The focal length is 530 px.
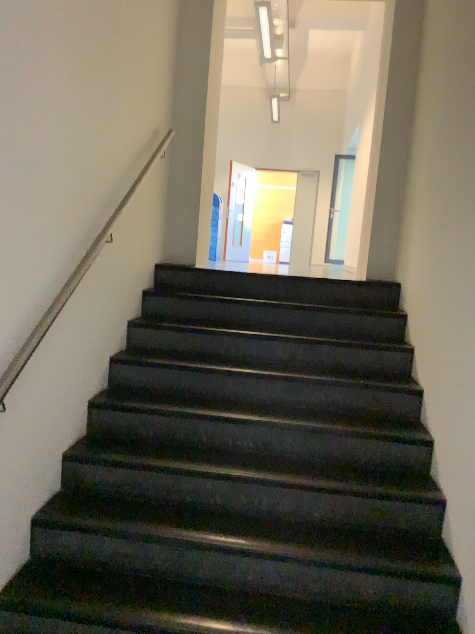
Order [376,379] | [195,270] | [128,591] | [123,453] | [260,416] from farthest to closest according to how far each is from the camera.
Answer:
[195,270] → [376,379] → [260,416] → [123,453] → [128,591]

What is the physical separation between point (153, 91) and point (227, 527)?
2.53 m

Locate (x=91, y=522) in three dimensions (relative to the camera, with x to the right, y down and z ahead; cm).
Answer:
(-58, 86, 212)

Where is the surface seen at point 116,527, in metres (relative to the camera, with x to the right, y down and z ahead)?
(-0.48, 0.87, 2.11)

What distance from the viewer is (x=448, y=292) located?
243cm

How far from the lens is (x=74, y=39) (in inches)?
80.7

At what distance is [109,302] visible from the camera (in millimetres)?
2758

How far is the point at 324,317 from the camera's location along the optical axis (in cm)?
327

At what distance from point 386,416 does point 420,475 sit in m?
0.37

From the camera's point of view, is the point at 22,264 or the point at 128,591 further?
the point at 128,591

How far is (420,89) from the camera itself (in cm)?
315

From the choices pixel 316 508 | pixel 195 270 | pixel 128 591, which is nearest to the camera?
pixel 128 591

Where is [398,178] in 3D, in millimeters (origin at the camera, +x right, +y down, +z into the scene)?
(1125, -915, 3656)

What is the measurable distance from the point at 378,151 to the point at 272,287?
1297 mm

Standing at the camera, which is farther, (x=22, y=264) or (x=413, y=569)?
(x=413, y=569)

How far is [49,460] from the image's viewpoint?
2.19 m

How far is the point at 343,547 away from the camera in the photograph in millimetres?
2072

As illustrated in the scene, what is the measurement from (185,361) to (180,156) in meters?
1.66

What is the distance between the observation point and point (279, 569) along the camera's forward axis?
2.00m

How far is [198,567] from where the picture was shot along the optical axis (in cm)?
204

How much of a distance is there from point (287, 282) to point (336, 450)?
1338 mm

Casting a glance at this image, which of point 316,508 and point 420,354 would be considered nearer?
point 316,508

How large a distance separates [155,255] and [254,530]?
2044 mm
